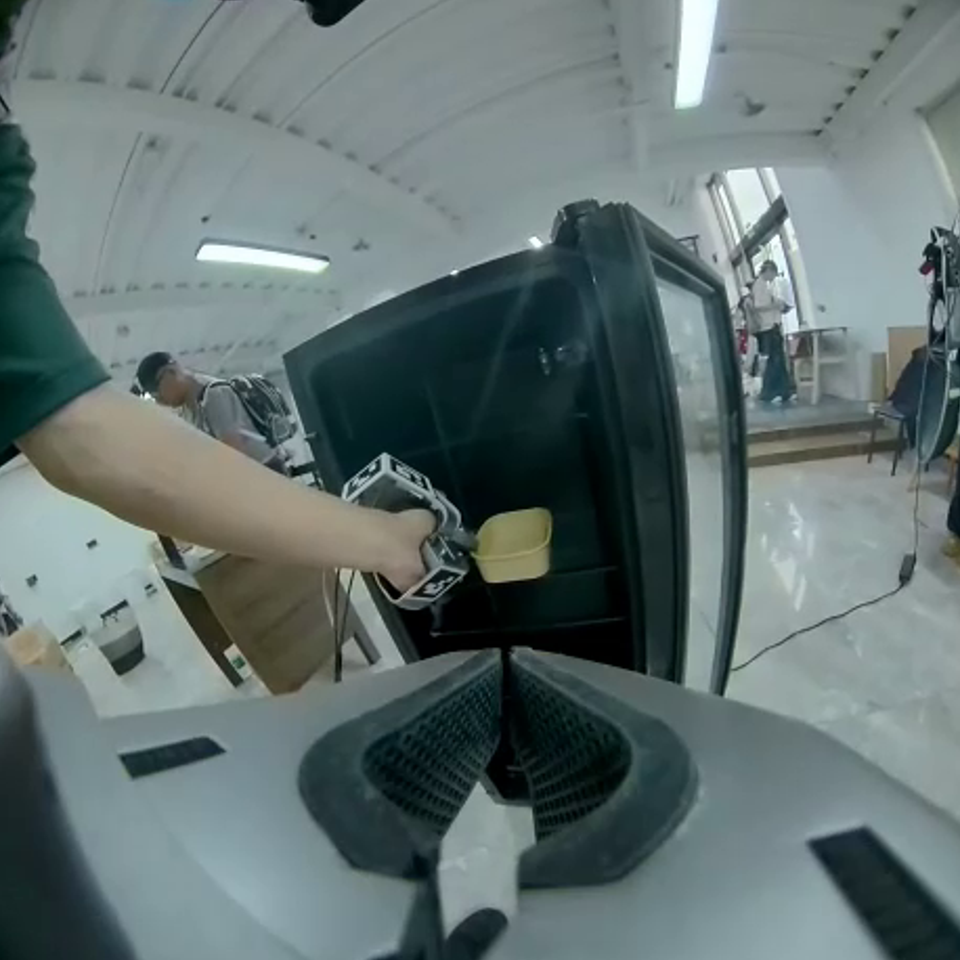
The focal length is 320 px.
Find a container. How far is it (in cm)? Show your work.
Position in the image: (529, 554)
Edges: (513, 512), (513, 581)
Size in the image = 581 − 512 = 69 px
Real size ≈ 9.7 cm
Distance = focal length × real size / size in the image = 320 × 9.7 / 69 = 45.0 cm
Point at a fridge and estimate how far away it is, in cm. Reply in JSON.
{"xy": [566, 376], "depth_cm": 34.9}
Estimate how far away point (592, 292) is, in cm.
24.2
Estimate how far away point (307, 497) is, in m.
0.236
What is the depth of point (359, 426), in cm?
37.5
